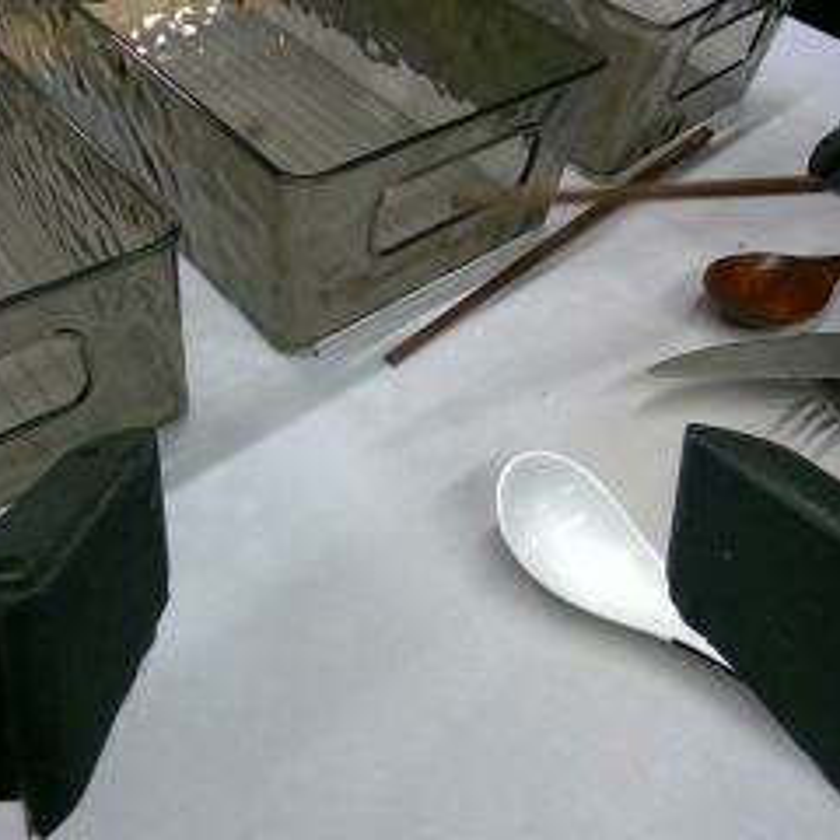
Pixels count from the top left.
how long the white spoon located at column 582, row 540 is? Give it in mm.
69
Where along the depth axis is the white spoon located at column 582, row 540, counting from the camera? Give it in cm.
23.4
